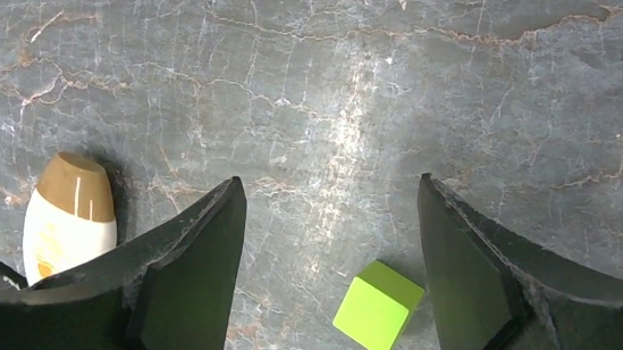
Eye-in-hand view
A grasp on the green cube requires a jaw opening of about 2.5 cm.
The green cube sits 18.9 cm from the camera.
